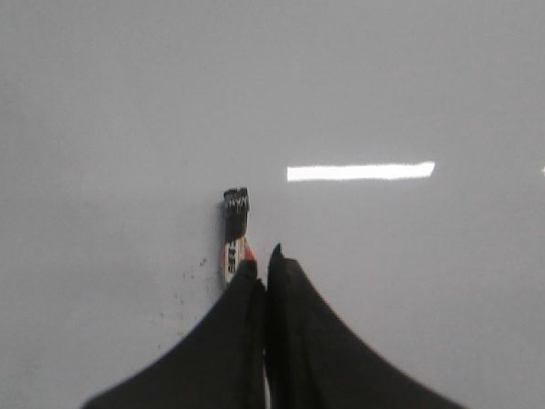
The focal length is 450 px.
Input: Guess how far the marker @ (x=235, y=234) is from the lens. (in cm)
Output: 37.3 cm from the camera.
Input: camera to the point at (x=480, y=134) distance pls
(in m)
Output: That's 0.399 m.
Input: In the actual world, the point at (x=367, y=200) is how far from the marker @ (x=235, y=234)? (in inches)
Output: I'd say 4.7 in.
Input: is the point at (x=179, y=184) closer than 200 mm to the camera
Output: no
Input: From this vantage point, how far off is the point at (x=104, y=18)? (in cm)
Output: 38.3 cm.
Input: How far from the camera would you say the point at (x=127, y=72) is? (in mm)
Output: I'd estimate 387 mm.
